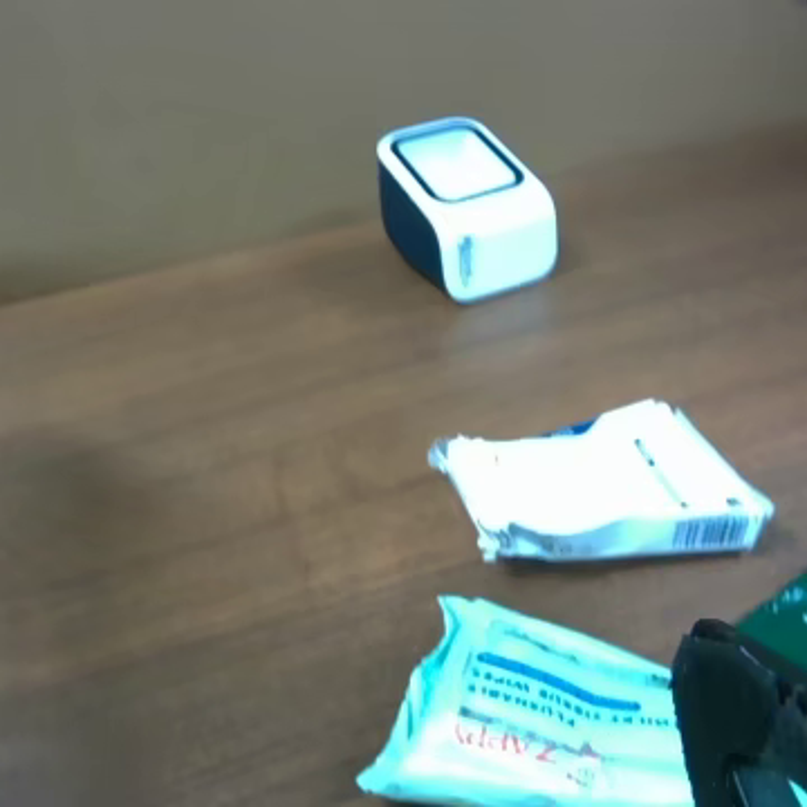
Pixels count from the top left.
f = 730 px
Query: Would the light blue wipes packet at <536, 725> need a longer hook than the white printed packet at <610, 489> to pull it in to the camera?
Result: no
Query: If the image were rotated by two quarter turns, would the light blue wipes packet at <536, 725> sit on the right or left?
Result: left
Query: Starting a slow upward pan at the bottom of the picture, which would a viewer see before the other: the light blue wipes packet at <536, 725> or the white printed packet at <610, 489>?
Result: the light blue wipes packet
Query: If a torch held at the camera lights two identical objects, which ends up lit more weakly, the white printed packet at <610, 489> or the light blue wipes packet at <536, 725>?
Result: the white printed packet
